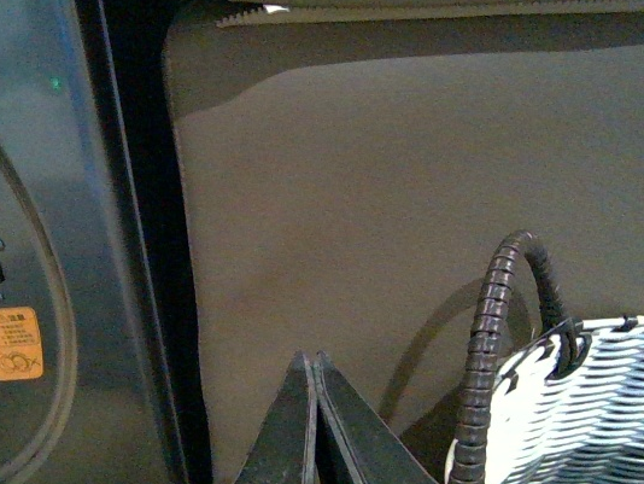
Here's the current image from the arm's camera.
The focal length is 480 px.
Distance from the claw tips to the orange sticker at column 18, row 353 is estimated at 11 inches.
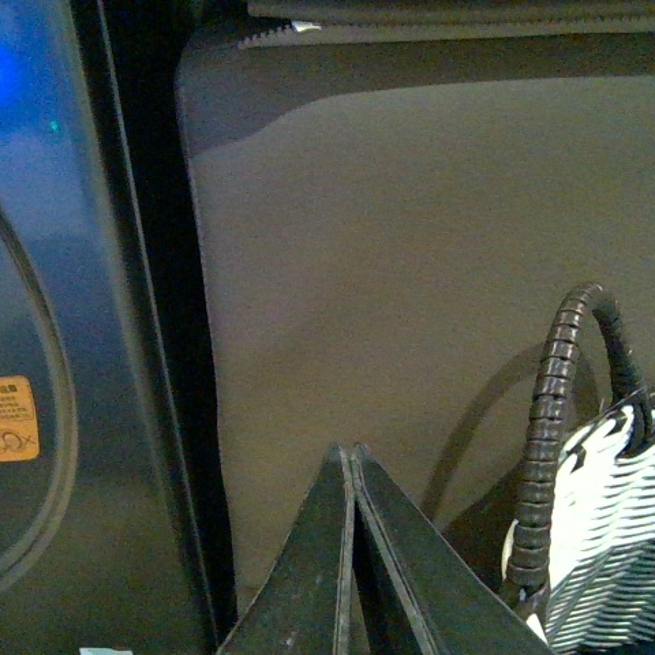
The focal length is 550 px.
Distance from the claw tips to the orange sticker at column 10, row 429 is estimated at 11 inches.
